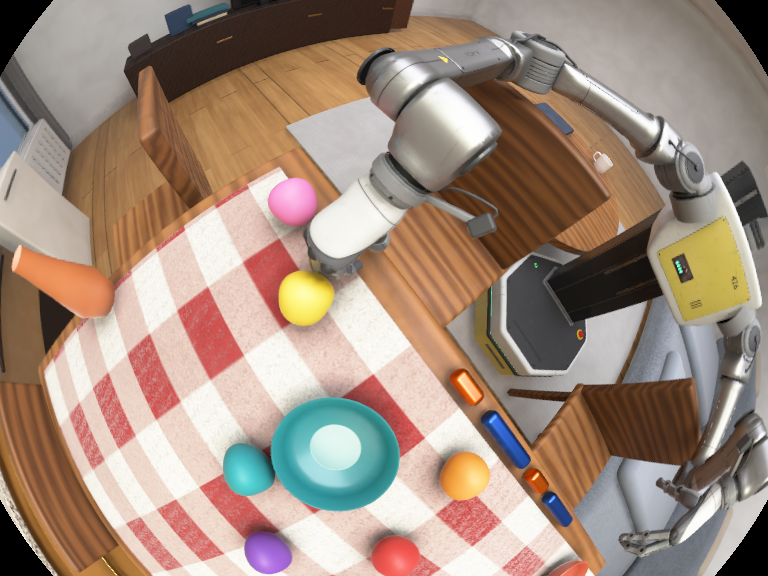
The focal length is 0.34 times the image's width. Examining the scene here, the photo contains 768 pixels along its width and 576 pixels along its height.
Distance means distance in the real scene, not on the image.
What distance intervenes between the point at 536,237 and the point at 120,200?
220.3cm

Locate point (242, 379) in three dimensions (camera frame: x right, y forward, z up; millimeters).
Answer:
(-190, 305, -123)

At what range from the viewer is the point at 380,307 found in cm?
36.3

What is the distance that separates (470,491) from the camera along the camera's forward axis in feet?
0.81

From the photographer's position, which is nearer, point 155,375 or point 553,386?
point 155,375

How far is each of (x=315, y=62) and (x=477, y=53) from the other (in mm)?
2280

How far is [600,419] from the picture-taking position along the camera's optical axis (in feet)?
2.01

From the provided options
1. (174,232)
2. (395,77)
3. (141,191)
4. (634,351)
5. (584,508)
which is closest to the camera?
(395,77)

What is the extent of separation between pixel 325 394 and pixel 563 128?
1.73m

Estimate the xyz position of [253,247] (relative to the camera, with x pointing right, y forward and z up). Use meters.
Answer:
(-0.194, 0.357, 0.060)

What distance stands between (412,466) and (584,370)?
1.47m

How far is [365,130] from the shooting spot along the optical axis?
1.40 metres

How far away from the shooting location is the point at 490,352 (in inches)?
41.13

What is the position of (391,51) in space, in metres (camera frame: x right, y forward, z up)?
(0.007, 0.186, 0.233)

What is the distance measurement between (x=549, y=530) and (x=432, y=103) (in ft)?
2.28

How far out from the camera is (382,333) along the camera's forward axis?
353 mm

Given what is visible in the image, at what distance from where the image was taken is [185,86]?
130.6 centimetres

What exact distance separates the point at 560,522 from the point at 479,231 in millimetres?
568

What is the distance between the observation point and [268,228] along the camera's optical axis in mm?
369

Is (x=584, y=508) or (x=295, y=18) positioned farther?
(x=295, y=18)

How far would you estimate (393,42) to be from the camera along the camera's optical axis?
1.93 m

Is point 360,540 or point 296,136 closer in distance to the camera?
point 360,540

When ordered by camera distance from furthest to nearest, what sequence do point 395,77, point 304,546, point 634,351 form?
point 634,351
point 304,546
point 395,77
